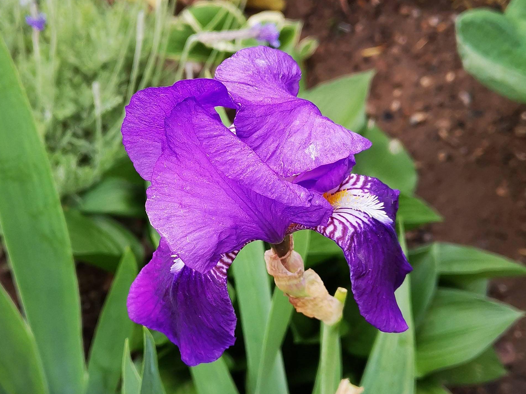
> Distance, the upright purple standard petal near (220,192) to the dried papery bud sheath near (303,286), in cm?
The real-world distance between the upright purple standard petal near (220,192) and the dried papery bud sheath near (303,286) is approximately 4.9 cm.
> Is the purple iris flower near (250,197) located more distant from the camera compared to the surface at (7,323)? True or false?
False
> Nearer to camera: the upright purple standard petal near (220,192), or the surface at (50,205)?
The nearer to the camera, of the upright purple standard petal near (220,192) and the surface at (50,205), is the upright purple standard petal near (220,192).
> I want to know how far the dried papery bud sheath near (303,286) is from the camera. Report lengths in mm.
From where the picture was taken, the dried papery bud sheath near (303,286) is about 258 mm away.
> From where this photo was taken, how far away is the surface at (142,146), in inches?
Looking through the camera, the surface at (142,146) is about 10.2 in away.
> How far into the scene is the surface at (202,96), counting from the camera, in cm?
The distance between the lens and the surface at (202,96) is 23.8 cm.
